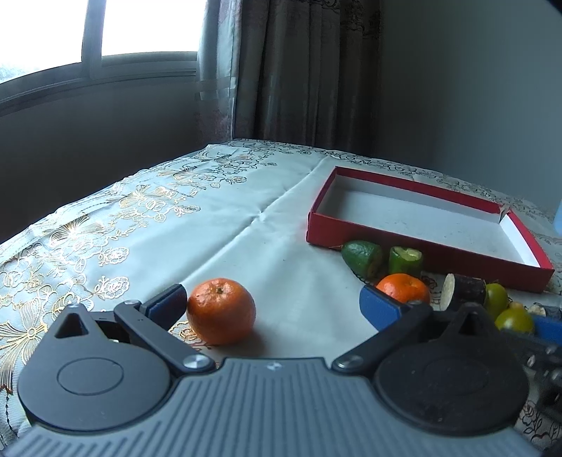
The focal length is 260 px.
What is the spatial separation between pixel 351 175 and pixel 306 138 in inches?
23.17

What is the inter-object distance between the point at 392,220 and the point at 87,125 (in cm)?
82.9

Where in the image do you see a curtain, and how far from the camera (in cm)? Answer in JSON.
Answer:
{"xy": [298, 70], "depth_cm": 79.0}

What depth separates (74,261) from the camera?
20.5 cm

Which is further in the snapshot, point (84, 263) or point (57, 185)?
point (57, 185)

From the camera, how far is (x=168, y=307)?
0.12 m

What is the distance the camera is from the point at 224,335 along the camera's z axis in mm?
145

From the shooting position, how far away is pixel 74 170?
62.3 cm

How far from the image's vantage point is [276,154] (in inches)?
22.12

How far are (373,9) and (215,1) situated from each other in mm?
871

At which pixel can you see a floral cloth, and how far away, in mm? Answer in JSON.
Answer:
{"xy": [105, 229], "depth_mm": 264}

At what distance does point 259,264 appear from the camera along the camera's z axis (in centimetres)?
23.3

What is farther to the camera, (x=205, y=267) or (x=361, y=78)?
(x=361, y=78)

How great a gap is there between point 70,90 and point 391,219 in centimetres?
87.7

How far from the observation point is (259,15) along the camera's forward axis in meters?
0.61

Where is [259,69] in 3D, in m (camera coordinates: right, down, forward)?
(-0.045, -0.470, 0.702)

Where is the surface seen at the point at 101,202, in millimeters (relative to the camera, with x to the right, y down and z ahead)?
(-255, -31, 327)

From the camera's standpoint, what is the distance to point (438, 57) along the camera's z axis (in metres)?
0.86

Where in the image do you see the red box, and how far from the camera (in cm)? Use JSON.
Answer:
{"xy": [428, 224], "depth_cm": 31.1}

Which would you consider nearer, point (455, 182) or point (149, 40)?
point (455, 182)

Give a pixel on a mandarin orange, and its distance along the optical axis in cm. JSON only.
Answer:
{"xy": [222, 310], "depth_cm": 14.3}
